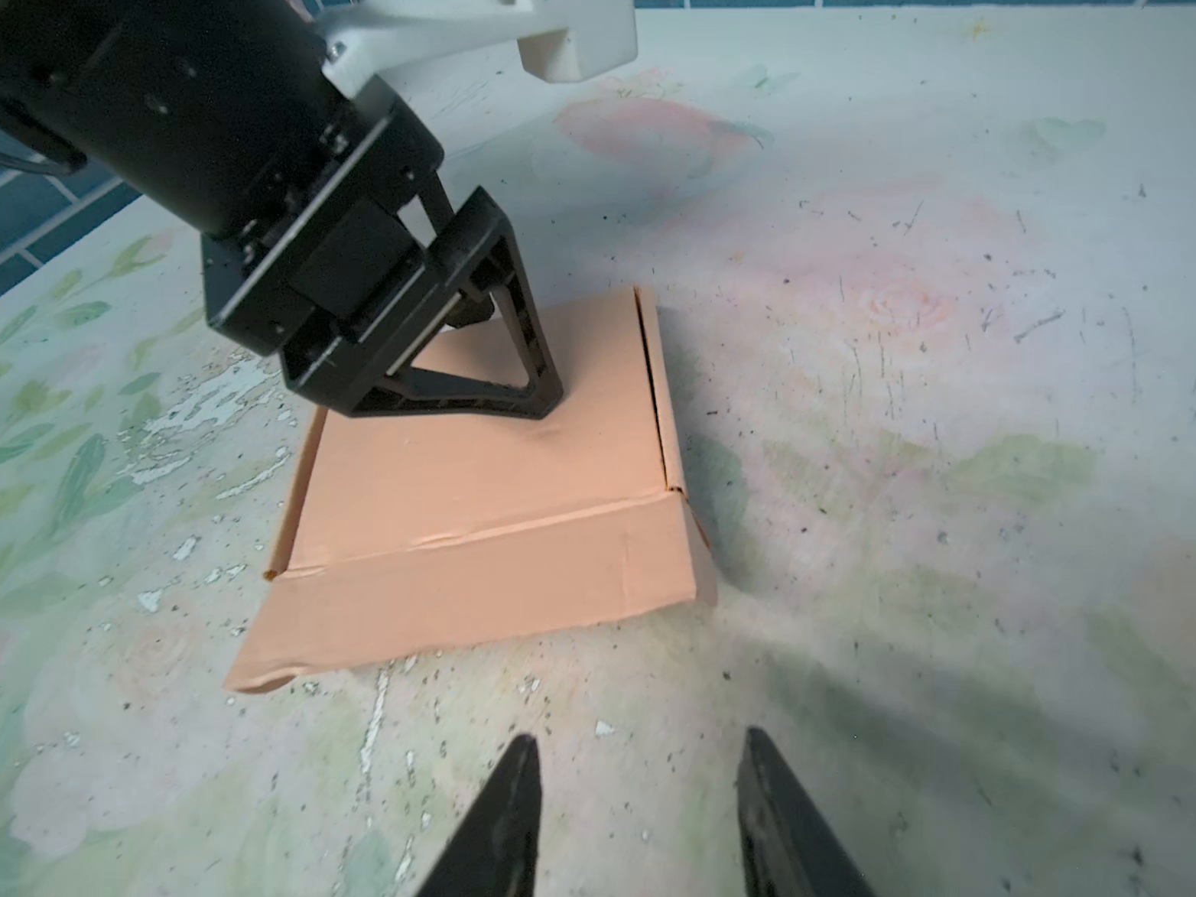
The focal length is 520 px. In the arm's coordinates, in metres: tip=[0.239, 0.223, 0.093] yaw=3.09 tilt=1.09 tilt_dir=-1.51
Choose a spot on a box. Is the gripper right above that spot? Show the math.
Box: at (467, 528)
Spot straight below the gripper: (683, 794)
Offset right in the picture ≈ -0.066 m
Offset up in the picture ≈ 0.071 m
Picture right, in the arm's axes = (cos(yaw), sin(yaw)) = (cos(3.09), sin(3.09)) = (-0.999, 0.052)
Picture up, in the arm's axes = (-sin(yaw), cos(yaw)) = (-0.052, -0.999)
Move = offset right × picture right + offset up × picture up = -0.066 × (-0.999, 0.052) + 0.071 × (-0.052, -0.999) = (0.062, -0.074) m
New position = tip + move = (0.239, 0.223) + (0.062, -0.074) = (0.301, 0.149) m
Length of the move = √(0.062² + (-0.074)²) = 0.097 m
Lined up (within 0.02 m)? 0.097 ≥ 0.02, so no
